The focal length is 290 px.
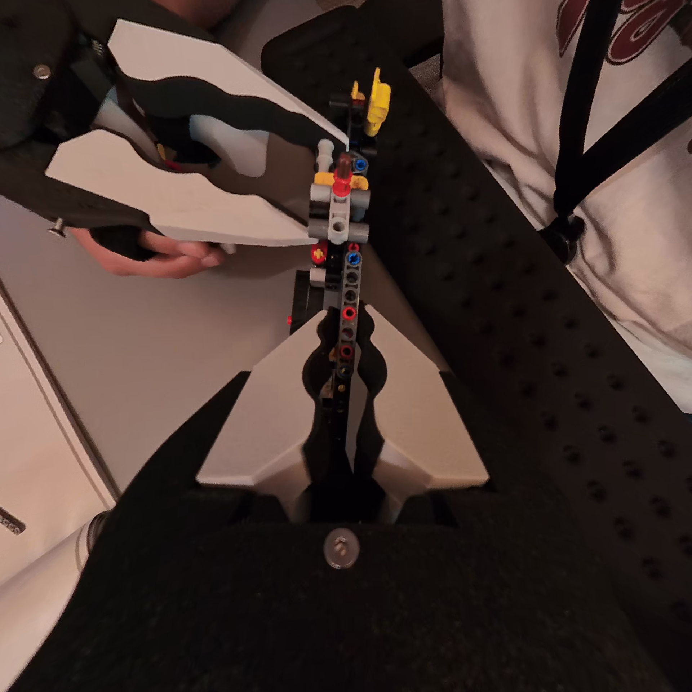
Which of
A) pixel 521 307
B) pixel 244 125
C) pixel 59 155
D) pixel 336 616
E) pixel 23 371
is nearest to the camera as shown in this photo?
pixel 336 616

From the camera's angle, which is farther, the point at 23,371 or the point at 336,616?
the point at 23,371

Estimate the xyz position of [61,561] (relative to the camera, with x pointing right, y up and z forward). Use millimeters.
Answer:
(-157, -119, 160)

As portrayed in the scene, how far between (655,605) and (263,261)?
31.1cm

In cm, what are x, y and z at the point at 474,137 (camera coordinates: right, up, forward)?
(9.7, 15.8, 22.1)

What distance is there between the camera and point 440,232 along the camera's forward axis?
0.202m

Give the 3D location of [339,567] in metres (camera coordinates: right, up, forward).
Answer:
(-0.001, -0.036, 0.048)

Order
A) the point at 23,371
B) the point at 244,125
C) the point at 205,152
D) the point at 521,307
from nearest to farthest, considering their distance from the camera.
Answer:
the point at 244,125 < the point at 205,152 < the point at 521,307 < the point at 23,371

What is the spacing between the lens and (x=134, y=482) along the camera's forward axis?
0.209 feet

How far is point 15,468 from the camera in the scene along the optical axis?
0.200m

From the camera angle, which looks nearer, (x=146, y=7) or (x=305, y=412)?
(x=305, y=412)

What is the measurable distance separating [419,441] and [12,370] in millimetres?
303

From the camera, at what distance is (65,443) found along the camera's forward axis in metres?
0.202

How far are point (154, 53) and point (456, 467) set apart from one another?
0.184m

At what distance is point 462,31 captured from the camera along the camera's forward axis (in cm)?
18.7

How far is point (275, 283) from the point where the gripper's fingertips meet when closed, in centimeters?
9.5

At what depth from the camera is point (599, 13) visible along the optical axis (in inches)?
4.80

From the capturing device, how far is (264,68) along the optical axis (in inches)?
9.97

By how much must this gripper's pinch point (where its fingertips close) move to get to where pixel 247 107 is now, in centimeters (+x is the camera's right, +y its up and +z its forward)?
(-4.2, 8.6, -3.0)

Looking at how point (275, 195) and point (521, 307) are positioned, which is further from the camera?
point (275, 195)

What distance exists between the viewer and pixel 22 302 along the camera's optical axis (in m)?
0.230

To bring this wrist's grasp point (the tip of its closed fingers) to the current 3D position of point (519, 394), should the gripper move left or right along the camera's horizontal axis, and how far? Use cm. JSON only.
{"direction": "right", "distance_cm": 10.6}

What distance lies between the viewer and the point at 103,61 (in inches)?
4.69

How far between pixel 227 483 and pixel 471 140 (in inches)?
10.83

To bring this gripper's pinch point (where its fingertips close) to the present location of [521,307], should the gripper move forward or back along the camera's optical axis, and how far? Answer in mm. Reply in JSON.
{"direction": "forward", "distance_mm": 35}

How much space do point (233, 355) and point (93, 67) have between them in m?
0.154

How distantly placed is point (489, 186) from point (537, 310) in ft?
0.314
